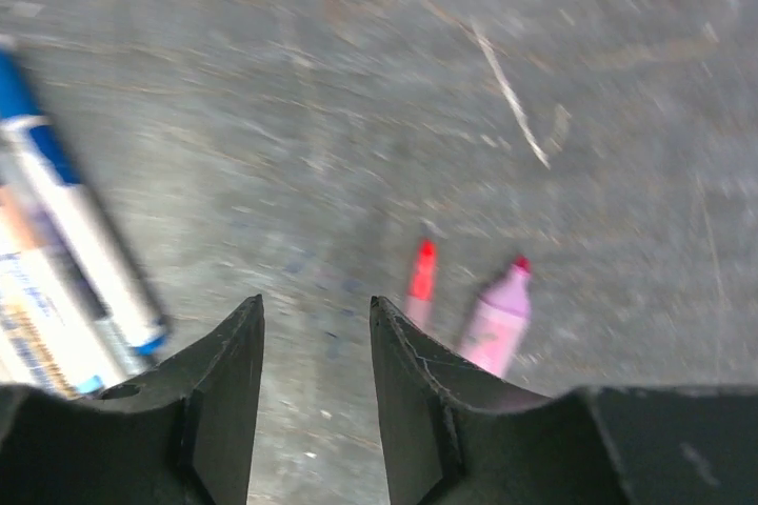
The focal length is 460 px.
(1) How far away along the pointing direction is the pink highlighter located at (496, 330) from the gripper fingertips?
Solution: Approx. 2.3 cm.
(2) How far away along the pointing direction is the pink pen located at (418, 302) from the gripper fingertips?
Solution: Approx. 3.7 cm.
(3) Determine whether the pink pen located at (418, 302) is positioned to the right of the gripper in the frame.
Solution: Yes.
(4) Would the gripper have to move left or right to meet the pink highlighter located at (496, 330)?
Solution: Right.
